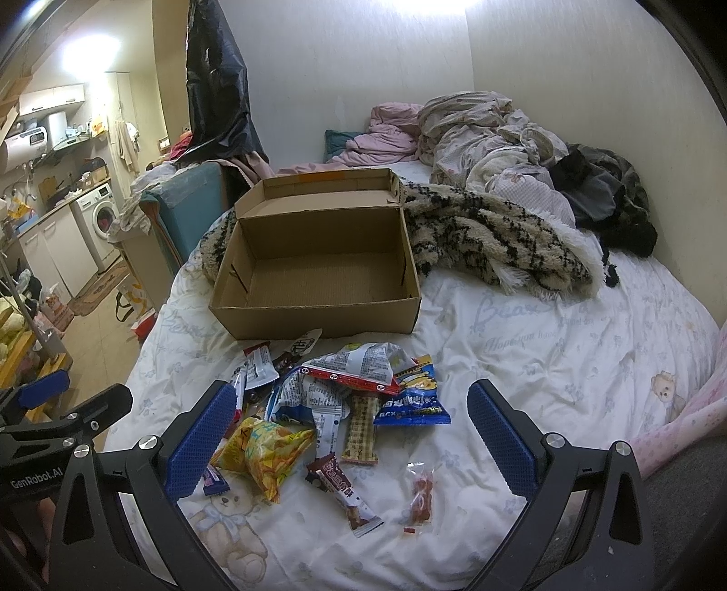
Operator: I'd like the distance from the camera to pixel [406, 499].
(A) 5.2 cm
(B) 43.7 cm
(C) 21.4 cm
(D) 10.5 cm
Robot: C
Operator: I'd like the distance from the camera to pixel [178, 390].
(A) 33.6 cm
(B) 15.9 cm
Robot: A
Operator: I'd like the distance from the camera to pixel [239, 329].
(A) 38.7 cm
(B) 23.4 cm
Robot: A
